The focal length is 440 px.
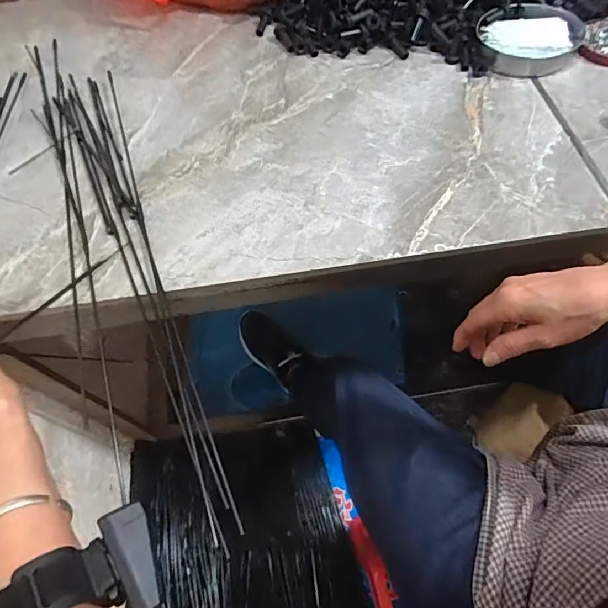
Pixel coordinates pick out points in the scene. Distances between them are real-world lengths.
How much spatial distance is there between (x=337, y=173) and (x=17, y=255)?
1.059 feet

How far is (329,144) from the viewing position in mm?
481

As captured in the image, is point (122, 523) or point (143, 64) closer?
point (122, 523)

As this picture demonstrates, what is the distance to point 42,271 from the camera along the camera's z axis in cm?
40.8

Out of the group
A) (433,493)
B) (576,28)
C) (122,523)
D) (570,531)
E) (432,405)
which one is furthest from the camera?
(432,405)

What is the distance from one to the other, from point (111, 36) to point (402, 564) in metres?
0.748

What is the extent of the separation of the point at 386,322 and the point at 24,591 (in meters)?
0.957

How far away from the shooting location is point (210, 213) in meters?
0.440

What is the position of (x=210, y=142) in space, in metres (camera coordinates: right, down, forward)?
(-0.104, -0.180, 0.489)

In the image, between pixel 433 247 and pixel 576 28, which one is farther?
pixel 576 28

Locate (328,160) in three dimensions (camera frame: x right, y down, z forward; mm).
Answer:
(28, -155, 472)

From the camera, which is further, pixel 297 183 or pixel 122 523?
pixel 297 183

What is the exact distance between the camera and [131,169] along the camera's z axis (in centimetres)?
46.6

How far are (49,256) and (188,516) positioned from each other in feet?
2.036

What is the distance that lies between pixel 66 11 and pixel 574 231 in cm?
70.0

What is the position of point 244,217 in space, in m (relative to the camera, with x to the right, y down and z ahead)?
(-0.059, -0.087, 0.438)

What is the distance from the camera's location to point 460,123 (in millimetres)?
495

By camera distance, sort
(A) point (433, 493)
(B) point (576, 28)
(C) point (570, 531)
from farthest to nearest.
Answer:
(B) point (576, 28) > (A) point (433, 493) > (C) point (570, 531)

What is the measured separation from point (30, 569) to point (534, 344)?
0.401 meters

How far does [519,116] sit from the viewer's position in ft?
1.644

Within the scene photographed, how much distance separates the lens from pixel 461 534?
0.456 m

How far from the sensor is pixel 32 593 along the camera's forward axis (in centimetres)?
25.2

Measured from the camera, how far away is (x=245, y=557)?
847 mm
